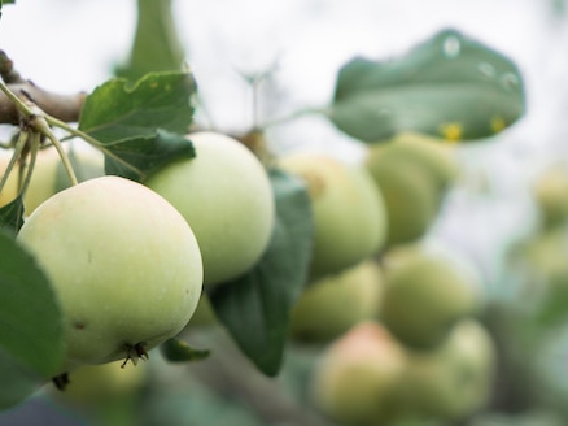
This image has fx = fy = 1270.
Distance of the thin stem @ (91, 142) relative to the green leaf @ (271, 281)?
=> 2.7 inches
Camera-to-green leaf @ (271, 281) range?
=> 13.9 inches
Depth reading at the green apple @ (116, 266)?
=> 10.9 inches
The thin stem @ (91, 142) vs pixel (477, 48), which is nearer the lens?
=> The thin stem @ (91, 142)
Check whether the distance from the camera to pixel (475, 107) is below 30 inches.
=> Yes
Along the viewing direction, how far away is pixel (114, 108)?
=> 12.4 inches
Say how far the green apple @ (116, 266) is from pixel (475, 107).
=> 5.8 inches
